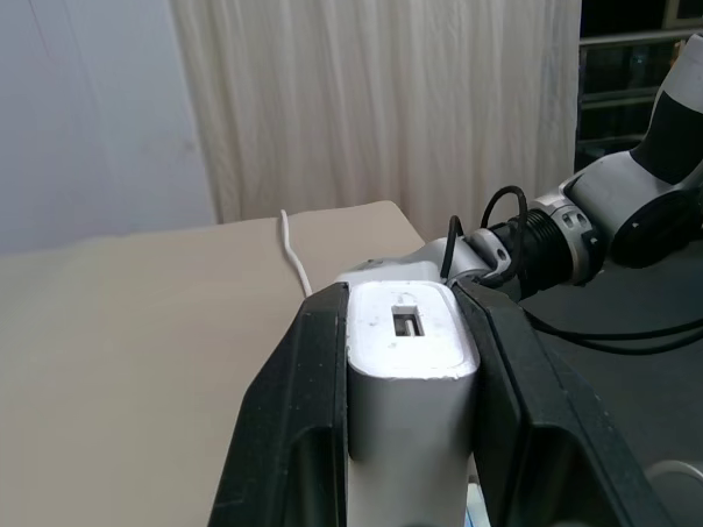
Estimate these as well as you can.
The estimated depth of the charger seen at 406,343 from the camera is 7.7 cm.
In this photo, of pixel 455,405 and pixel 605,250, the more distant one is pixel 605,250.
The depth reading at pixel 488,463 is 7.0 cm.
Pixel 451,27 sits 130.2 cm from the camera.
